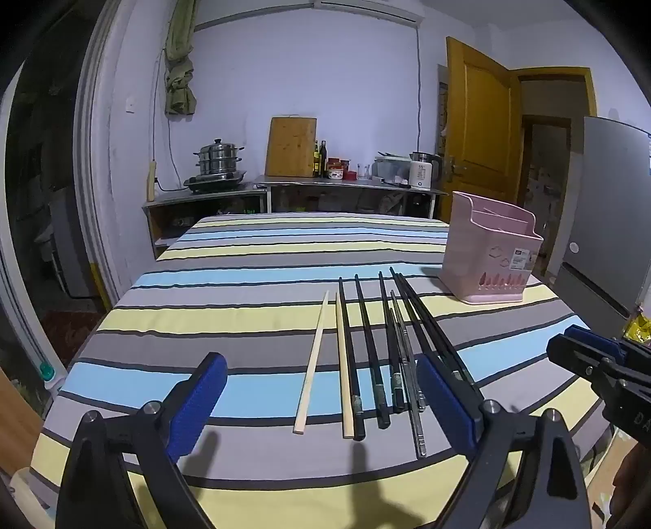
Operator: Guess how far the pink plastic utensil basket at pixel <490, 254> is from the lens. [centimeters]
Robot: 27.7
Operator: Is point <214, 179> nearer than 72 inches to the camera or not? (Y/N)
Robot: Y.
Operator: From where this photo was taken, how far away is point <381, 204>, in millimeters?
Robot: 1710
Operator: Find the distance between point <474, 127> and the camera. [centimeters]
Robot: 127.1
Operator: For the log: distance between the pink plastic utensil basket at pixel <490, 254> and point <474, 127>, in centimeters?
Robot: 169.4
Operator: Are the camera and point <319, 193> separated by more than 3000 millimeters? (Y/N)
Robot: N.
